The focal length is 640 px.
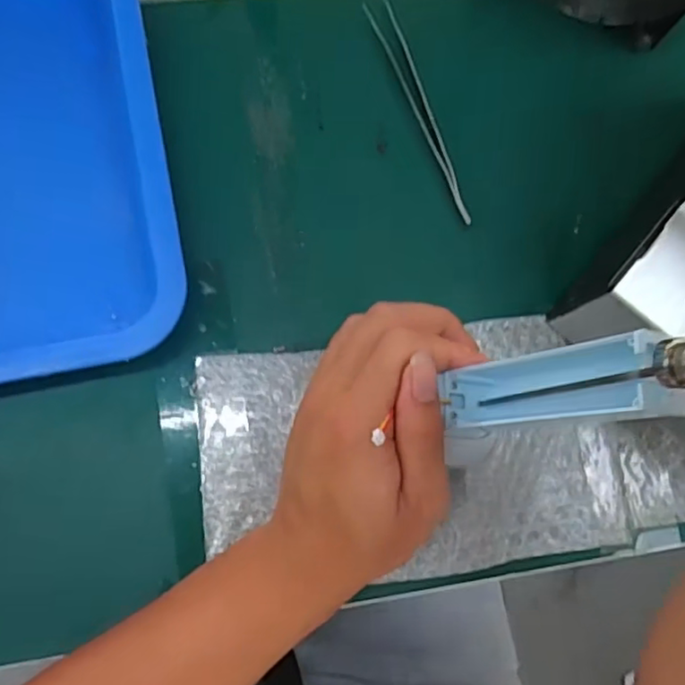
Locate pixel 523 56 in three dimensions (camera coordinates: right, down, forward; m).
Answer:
(0.117, -0.184, 0.414)

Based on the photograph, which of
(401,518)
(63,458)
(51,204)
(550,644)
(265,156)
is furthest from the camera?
(550,644)

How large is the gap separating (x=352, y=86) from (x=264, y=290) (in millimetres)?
131

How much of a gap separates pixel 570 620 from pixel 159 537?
0.36m

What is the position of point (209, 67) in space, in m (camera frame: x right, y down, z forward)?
(-0.074, -0.153, 0.356)

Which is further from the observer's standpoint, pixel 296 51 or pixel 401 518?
pixel 296 51

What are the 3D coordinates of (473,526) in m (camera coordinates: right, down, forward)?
(0.066, 0.092, 0.323)

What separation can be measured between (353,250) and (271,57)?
12.1 cm

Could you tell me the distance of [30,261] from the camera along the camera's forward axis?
0.43m

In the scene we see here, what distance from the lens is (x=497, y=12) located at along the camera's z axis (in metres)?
0.41

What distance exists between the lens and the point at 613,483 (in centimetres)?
34.6

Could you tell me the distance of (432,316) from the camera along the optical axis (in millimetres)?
286

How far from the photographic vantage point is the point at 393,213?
1.181 feet

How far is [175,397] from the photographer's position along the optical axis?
0.34m

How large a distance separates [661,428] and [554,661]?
0.893 ft

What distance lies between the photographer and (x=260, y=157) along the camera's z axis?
35.6cm

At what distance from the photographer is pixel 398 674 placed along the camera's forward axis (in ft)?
1.46

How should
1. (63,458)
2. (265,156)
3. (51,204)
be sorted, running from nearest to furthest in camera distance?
(63,458), (265,156), (51,204)

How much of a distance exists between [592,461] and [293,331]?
175mm

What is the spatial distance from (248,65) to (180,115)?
0.05 meters

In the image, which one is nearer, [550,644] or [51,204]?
[51,204]

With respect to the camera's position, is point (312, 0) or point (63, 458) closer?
point (63, 458)

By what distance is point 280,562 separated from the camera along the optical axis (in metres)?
0.28
